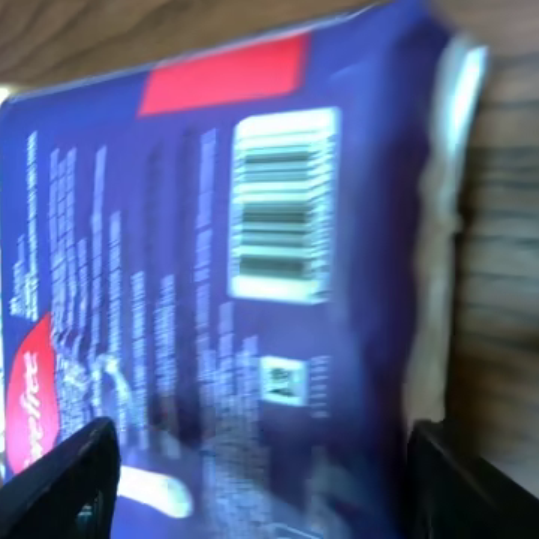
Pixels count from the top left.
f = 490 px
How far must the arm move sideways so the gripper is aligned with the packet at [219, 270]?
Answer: left: 0.7 centimeters
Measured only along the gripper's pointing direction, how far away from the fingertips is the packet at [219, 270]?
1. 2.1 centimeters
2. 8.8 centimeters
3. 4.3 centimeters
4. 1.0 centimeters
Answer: 4. 1.0 centimeters
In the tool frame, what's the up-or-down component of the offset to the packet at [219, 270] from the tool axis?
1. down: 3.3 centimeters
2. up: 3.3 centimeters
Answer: 2. up: 3.3 centimeters
